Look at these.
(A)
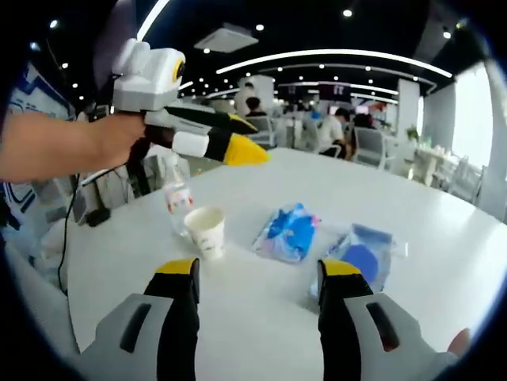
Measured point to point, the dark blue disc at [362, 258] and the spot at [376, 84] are 620.1 centimetres apart.
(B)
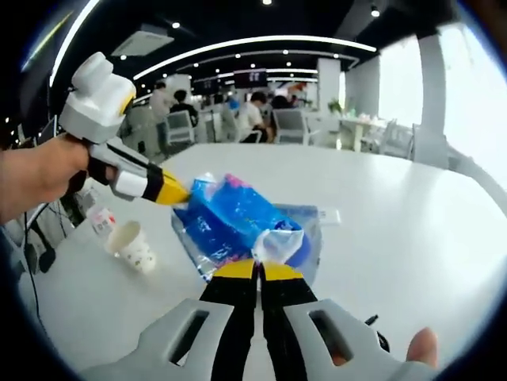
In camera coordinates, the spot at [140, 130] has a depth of 403.6 centimetres.
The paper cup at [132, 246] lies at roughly 19.7 centimetres from the camera.
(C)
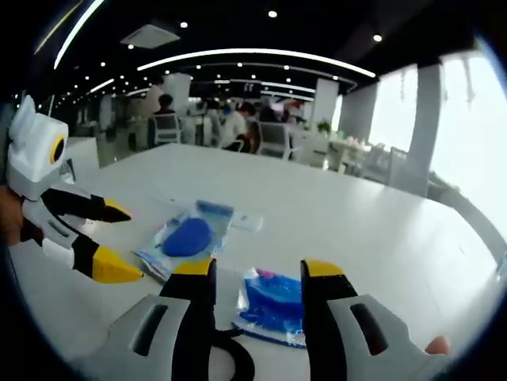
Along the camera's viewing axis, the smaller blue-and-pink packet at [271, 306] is 17.7 centimetres out.
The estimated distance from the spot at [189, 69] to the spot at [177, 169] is 594.2 centimetres.
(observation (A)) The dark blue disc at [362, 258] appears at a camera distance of 24.3 centimetres.
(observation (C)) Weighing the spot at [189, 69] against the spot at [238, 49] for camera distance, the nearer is the spot at [238, 49].
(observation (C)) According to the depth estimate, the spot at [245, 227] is 35.9 centimetres from the camera.
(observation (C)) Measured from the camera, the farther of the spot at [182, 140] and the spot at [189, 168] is the spot at [182, 140].
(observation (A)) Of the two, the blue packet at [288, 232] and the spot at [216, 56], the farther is the spot at [216, 56].
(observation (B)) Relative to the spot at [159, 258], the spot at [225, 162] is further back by 42.9 centimetres.
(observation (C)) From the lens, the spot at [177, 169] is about 60.8 centimetres away.
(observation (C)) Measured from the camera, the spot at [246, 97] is 278.8 centimetres away.
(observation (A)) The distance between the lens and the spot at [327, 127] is 202.6 centimetres.
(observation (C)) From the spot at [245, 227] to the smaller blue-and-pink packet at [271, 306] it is 19.8 centimetres.
